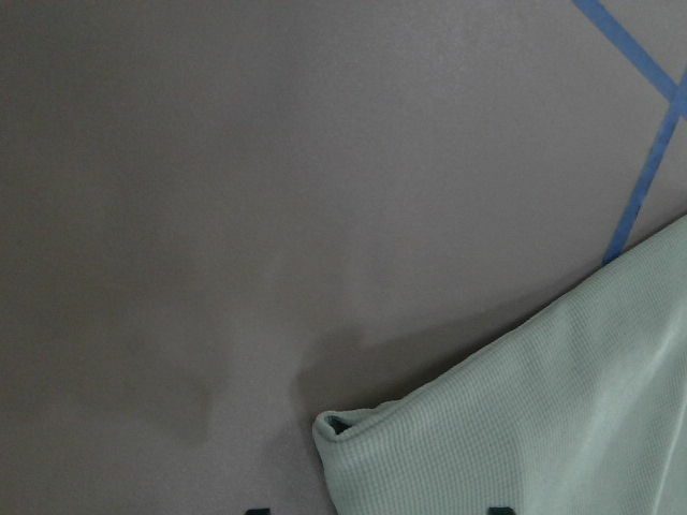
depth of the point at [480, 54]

Close to 196mm.

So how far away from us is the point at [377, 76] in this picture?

The point at [377, 76] sits about 181mm away.

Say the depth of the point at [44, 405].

It's about 151mm away.

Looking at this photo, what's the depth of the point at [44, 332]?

That's 149mm.

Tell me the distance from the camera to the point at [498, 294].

215mm.

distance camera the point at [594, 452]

About 241mm from the camera.

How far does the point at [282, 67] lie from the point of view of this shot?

Roughly 167mm from the viewpoint.

